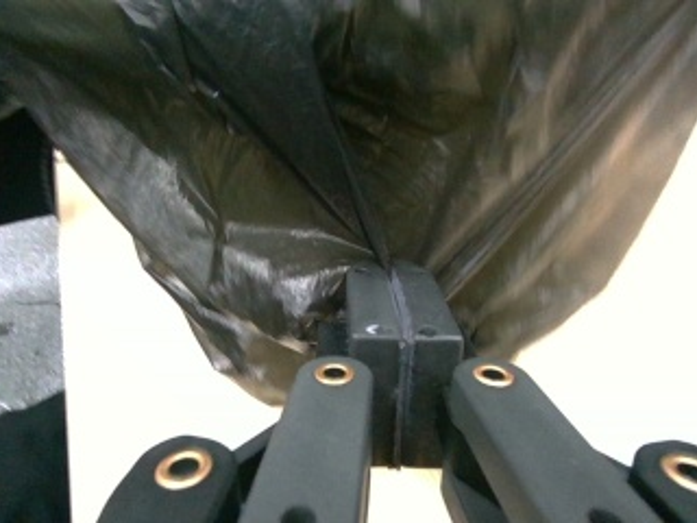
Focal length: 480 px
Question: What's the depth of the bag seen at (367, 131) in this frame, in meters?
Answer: It's roughly 0.106 m from the lens.

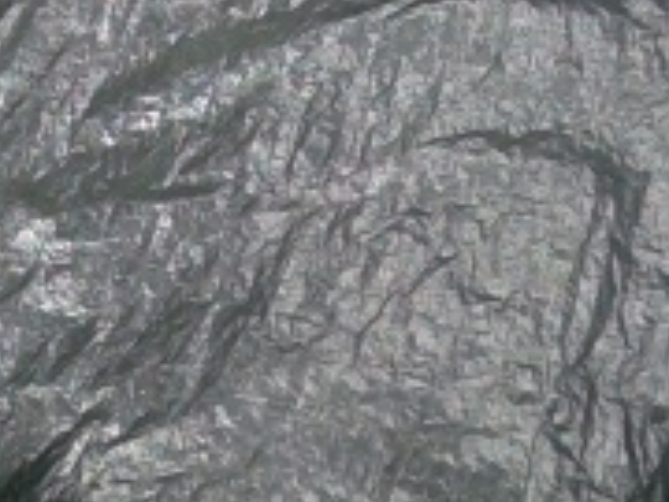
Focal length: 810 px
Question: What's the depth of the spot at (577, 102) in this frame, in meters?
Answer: It's roughly 0.133 m from the lens.

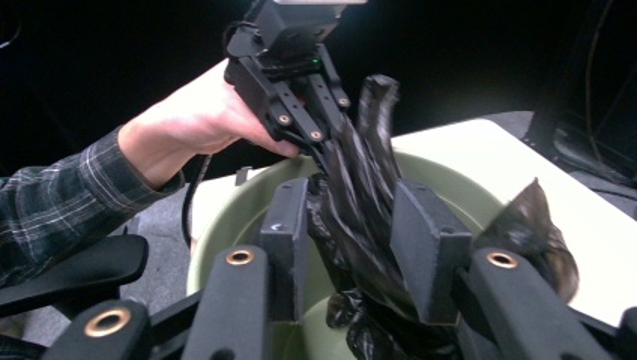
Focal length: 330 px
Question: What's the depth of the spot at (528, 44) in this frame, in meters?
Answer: It's roughly 1.358 m from the lens.

